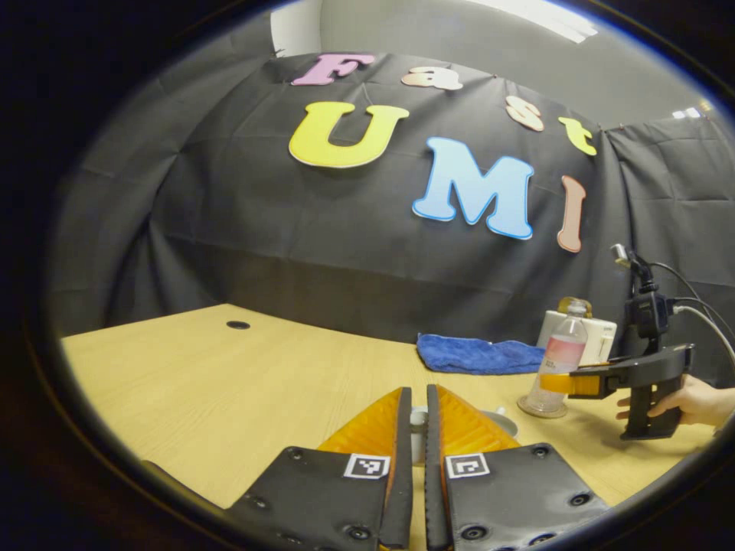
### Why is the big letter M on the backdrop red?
The big letter M is not red; it is blue.

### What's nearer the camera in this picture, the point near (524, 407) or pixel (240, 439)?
pixel (240, 439)

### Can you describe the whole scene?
A gripper with orange and black fingers reaches over a light wooden table with a black cloth backdrop hung with colourful letters. Towards the right, a second gripper held by a person's hand is at a clear bottle. A folded cloth and a white object are also towards the back of the table.

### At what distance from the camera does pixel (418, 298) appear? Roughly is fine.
63 cm

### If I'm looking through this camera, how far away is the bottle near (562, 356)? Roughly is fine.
24 cm

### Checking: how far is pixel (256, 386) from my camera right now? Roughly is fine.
27 cm

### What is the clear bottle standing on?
It is standing on a round brown coaster on the table.

